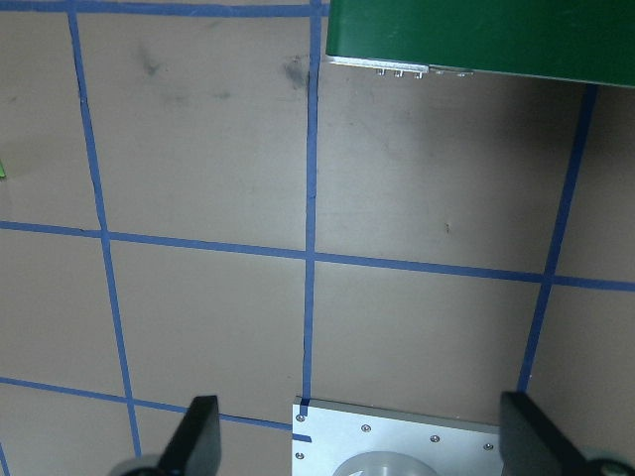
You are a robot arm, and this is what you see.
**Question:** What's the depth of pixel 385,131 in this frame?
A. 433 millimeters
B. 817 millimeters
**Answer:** A. 433 millimeters

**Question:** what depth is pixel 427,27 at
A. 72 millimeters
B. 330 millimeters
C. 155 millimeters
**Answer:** B. 330 millimeters

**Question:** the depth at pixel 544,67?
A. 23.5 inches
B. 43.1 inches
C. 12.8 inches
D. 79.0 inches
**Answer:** C. 12.8 inches

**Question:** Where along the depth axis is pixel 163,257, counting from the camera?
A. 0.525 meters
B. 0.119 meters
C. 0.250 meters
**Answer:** A. 0.525 meters

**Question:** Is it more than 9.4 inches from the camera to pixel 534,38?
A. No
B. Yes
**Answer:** B. Yes

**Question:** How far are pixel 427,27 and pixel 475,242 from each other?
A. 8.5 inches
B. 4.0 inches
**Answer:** A. 8.5 inches

